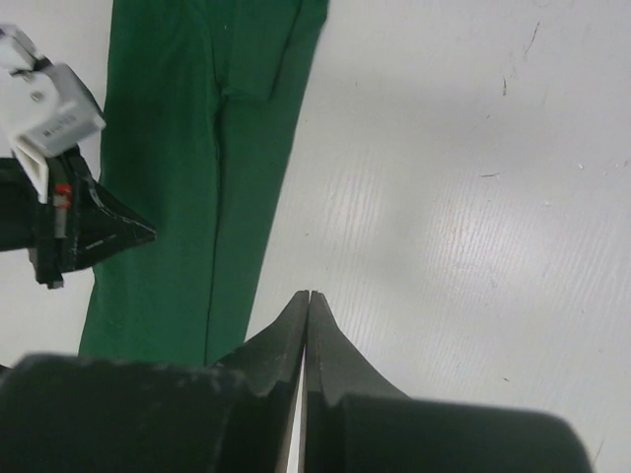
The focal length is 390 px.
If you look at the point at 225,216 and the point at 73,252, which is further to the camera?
the point at 225,216

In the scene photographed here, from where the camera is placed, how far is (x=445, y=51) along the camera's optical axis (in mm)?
325

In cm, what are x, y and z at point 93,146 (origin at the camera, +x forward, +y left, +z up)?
(40.3, 24.8, 10.5)

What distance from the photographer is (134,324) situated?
42.1cm

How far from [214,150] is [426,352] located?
275 millimetres

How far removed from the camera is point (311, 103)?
0.34 meters

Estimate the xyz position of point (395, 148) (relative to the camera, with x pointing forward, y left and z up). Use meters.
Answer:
(0.337, -0.059, 0.084)

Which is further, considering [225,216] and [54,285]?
[225,216]

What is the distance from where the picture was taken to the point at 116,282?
416 mm

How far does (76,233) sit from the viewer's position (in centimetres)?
27.7

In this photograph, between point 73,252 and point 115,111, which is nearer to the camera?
point 73,252

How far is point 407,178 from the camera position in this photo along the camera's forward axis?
1.110ft

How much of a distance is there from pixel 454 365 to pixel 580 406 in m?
0.11

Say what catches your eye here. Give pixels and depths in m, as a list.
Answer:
- shirt (187, 167): 0.380 m

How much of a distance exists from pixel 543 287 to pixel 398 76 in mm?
220

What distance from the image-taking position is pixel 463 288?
35.2 cm

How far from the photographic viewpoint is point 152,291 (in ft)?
1.35

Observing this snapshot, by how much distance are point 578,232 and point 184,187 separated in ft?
1.17
